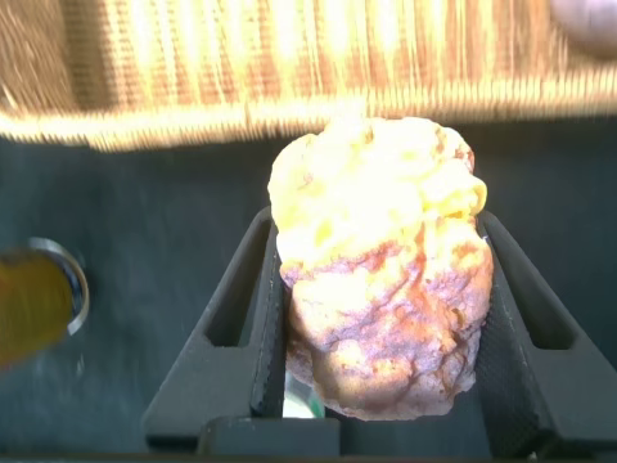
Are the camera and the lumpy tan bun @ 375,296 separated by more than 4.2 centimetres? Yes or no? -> Yes
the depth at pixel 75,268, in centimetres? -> 28.6
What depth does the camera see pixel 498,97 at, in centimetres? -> 17.3
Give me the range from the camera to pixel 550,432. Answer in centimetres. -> 6.3
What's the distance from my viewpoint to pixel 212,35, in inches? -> 9.8
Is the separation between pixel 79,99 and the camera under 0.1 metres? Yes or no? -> No
